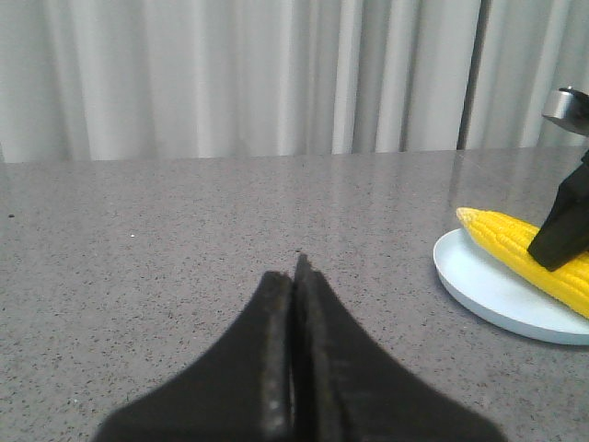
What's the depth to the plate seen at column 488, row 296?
41.7cm.
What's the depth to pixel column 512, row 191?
66.8cm.
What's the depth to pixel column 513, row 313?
39.5cm.
